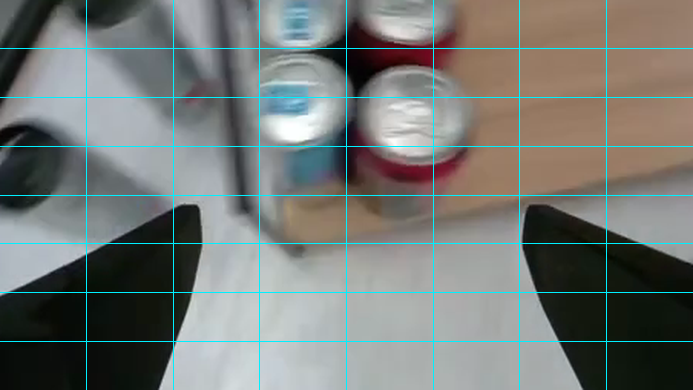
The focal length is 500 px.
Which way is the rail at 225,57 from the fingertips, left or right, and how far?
Left by 55 millimetres.
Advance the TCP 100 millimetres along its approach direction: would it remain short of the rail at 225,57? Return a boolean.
True
